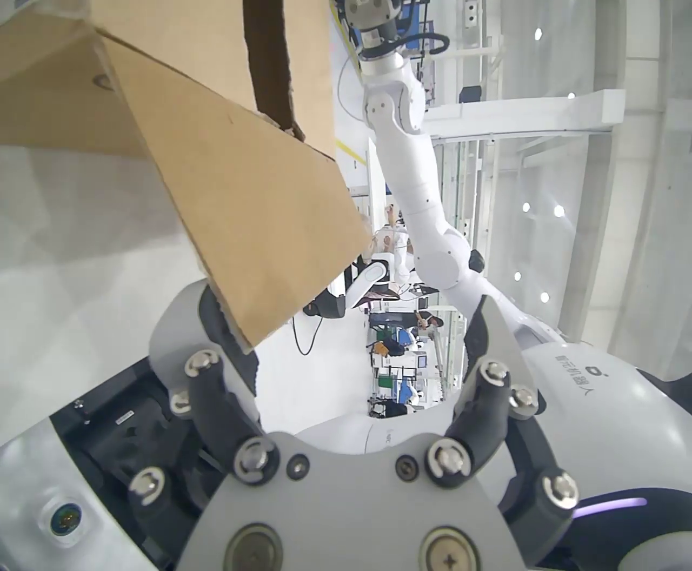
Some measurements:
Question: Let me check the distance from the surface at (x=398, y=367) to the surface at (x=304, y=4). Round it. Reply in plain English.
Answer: Approximately 604 cm.

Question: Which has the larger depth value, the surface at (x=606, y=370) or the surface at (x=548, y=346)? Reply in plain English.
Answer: The surface at (x=548, y=346) is further away.

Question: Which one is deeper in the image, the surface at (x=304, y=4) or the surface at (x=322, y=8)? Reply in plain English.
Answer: The surface at (x=322, y=8), by depth.

